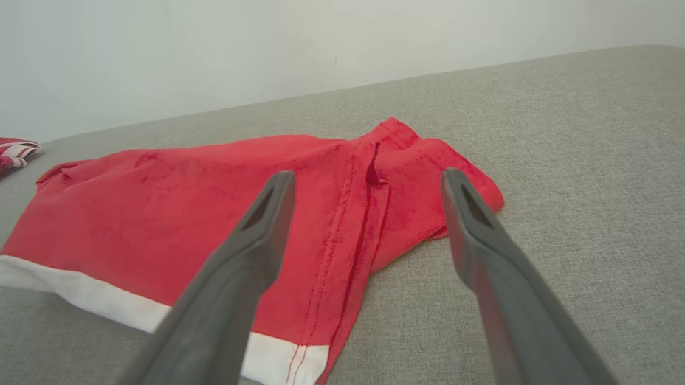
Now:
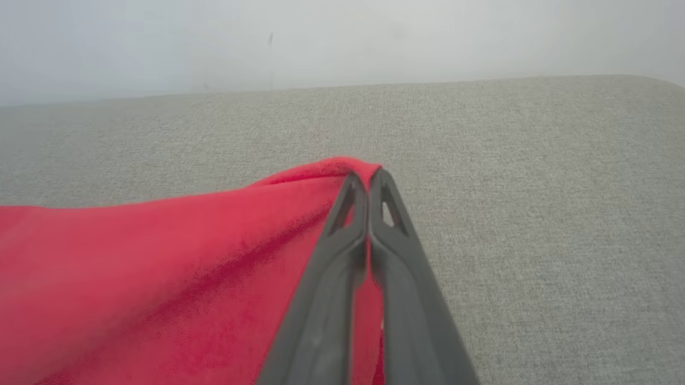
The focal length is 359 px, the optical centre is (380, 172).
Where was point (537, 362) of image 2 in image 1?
[566, 177]
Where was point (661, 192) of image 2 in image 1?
[655, 95]
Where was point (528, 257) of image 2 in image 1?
[554, 133]
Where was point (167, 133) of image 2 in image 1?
[278, 110]
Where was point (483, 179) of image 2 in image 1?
[517, 102]
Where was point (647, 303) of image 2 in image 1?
[645, 145]
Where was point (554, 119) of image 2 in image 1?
[568, 69]
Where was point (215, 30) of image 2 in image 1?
[294, 56]
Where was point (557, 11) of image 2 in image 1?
[565, 10]
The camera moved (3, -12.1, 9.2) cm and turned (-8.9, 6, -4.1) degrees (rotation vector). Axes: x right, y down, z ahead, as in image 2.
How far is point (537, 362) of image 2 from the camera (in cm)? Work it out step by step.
Match in image 1: (566, 177)
Lens distortion: small
Without the rotation = (566, 177) rotated by (8.9, -6, 4.1) degrees = (523, 134)
Disparity in y = 134 − 362 = -228 px
Pixels from centre = 134 − 172 = -38 px
Depth = (focal length × move down − pixels from centre × move ahead) ÷ disparity = (359 × (-12.1) − (-38) × 9.2) ÷ (-228) = (-4343.9 − (-349.6)) ÷ (-228) = -3994.3 ÷ (-228) = 17.5 cm
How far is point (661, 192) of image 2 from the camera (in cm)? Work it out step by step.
Match in image 1: (655, 95)
Lens distortion: too large to triangulate
Depth by eye ≈ 24.7 cm
